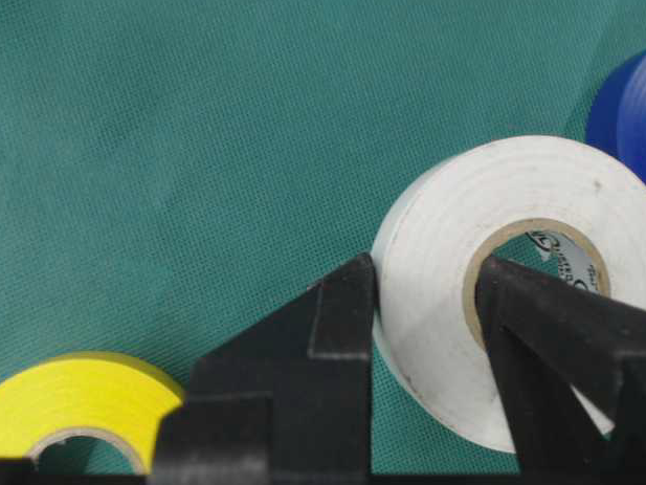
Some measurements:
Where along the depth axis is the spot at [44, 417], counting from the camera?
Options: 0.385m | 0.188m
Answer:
0.188m
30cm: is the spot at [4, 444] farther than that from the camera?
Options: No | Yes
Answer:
No
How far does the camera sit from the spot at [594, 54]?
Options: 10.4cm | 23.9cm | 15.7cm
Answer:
23.9cm
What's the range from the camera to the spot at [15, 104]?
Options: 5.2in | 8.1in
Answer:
8.1in
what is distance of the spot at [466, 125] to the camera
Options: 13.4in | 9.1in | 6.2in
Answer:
9.1in
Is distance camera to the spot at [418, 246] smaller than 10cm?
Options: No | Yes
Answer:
No
